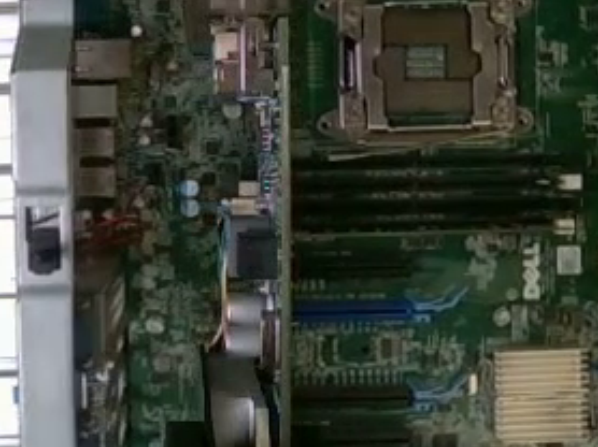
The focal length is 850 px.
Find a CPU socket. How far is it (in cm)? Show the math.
Location: (429, 46)
Edges: (338, 64), (515, 64)
Span in pixels = 515 - 338 = 177 px
Actual span ≈ 8.2 cm
Depth = focal length * actual span / span in pixels = 850 * 8.2 / 177 = 39.4 cm
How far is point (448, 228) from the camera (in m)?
0.40
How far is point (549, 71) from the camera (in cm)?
39.8
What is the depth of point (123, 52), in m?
0.37
